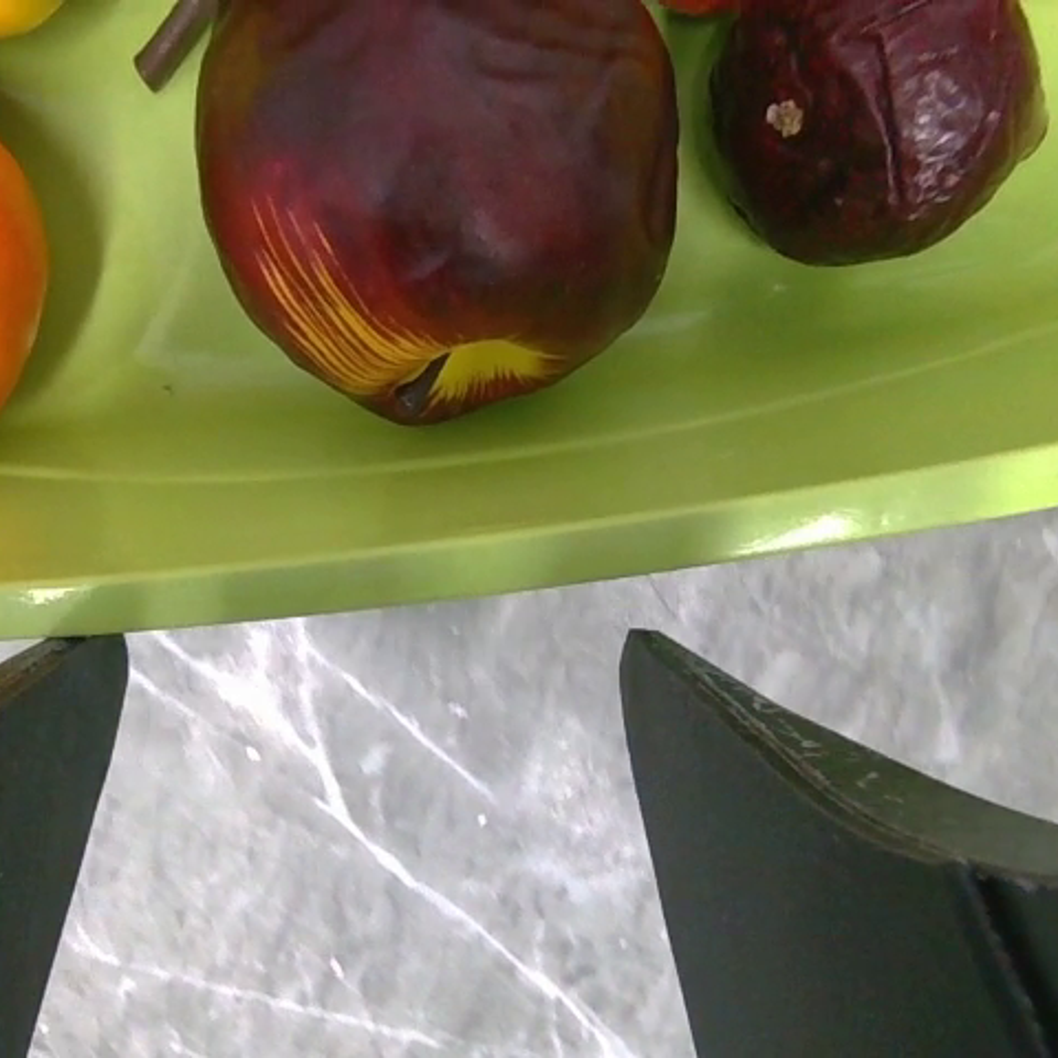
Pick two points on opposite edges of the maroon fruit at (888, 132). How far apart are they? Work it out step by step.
True size ≈ 5.2 cm
Edges: (715, 132), (1043, 132)
Size in pixels = 1043 − 715 = 328 px
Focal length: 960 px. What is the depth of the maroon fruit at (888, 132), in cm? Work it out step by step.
Distance from the camera = focal length × true size ÷ size in pixels = 960 × 5.2 ÷ 328 = 15.2 cm
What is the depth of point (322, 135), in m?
0.126
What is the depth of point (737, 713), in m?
0.105
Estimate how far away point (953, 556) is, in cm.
21.5
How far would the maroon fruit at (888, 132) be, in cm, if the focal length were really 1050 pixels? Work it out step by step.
Distance from the camera = focal length × true size ÷ size in pixels = 1050 × 5.2 ÷ 328 = 16.6 cm
